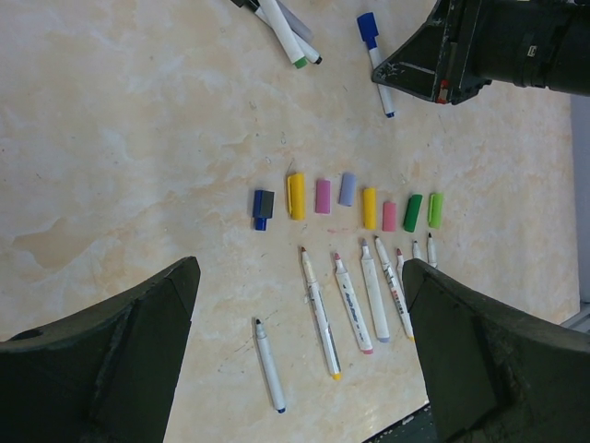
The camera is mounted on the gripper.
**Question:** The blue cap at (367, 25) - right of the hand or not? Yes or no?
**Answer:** yes

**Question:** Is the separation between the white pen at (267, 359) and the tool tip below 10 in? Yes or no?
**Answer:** yes

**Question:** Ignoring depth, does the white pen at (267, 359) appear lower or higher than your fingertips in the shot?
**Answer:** lower

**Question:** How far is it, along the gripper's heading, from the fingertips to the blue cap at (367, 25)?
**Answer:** approx. 11.7 in

